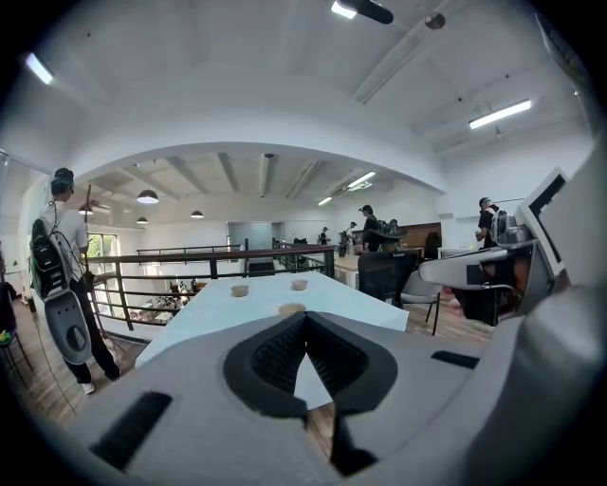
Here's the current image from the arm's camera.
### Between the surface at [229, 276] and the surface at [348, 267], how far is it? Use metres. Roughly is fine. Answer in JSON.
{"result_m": 1.3}

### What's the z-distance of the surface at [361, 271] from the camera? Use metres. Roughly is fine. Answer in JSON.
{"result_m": 0.9}

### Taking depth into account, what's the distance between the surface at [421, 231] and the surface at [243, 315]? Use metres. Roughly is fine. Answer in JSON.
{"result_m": 4.9}

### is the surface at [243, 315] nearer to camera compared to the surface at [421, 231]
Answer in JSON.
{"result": true}

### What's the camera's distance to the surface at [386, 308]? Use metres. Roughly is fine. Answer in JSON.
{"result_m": 0.6}

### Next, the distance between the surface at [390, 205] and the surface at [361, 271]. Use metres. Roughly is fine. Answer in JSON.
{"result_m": 4.8}

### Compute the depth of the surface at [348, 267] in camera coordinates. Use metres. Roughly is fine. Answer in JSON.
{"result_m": 1.6}

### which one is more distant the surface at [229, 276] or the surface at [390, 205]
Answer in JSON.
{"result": "surface at [390, 205]"}

